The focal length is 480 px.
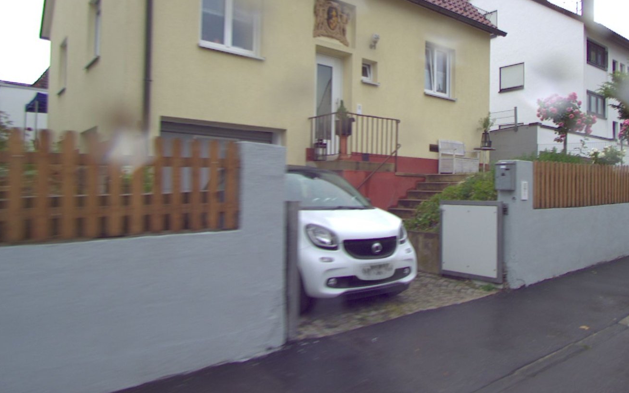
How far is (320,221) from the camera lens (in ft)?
15.9

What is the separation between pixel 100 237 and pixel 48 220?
0.31 meters

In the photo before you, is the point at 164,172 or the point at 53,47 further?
the point at 53,47

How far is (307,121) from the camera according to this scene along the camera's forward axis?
973 centimetres

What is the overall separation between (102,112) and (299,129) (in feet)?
11.8

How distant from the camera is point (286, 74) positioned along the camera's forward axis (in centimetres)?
945

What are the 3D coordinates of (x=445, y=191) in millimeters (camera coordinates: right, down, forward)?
(2281, -76, 8084)

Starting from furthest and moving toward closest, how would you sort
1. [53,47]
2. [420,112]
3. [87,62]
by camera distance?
[53,47], [420,112], [87,62]

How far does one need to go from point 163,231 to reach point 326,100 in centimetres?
742

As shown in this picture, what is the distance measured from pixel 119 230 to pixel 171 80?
545 centimetres

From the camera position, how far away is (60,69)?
1358 cm

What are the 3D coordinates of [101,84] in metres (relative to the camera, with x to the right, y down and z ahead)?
(-3.89, -2.01, 9.07)

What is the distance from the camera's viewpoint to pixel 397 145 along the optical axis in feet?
36.9

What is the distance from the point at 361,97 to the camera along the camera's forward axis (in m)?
10.5

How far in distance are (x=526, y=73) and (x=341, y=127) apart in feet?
49.0

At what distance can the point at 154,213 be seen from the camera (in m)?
3.40

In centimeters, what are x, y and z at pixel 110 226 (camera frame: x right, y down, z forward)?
(-132, 18, 325)

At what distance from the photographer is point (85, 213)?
124 inches

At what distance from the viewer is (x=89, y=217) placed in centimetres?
334

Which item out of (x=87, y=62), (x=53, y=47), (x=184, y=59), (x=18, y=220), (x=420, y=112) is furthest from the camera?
(x=53, y=47)

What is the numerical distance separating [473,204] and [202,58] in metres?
5.24

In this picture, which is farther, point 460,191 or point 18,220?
point 460,191

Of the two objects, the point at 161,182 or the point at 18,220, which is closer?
the point at 18,220
